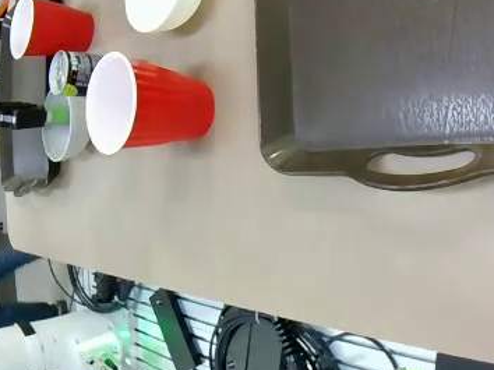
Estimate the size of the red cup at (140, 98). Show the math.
Real size ≈ 12.7 cm
Edges: (87, 108), (206, 86)
Size in the image = √((206 − 87)² + (108 − 86)²) = 121 px
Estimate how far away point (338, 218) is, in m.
0.414
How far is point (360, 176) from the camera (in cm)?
36.1
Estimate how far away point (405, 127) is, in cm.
35.6
